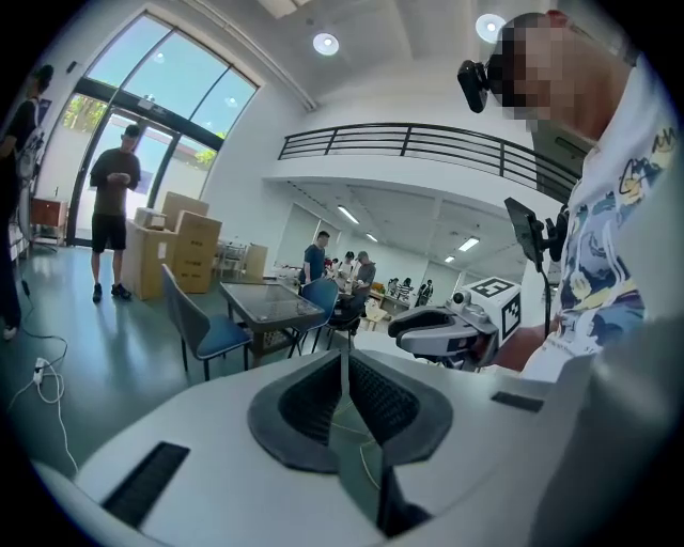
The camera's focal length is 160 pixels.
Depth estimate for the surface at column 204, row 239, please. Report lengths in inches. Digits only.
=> 71.2
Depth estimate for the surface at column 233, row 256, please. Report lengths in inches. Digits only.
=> 126.1
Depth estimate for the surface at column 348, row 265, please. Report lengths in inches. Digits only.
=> 138.5
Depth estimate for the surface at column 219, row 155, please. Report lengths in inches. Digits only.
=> 96.5
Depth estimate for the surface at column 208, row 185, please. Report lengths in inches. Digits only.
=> 100.6
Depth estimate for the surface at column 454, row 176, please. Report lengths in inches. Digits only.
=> 71.2
